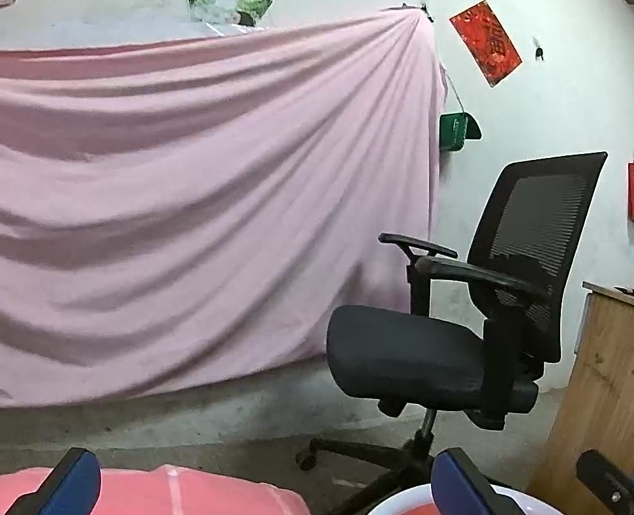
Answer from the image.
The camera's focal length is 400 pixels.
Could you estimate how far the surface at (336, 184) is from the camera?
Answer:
1.117 m.
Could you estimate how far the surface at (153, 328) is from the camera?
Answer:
0.943 m.
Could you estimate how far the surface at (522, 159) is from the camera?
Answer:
1.519 m.
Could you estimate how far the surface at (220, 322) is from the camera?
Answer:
1.010 m.
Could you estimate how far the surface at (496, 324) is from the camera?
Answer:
0.576 m.
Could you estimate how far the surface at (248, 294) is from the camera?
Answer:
1.038 m.
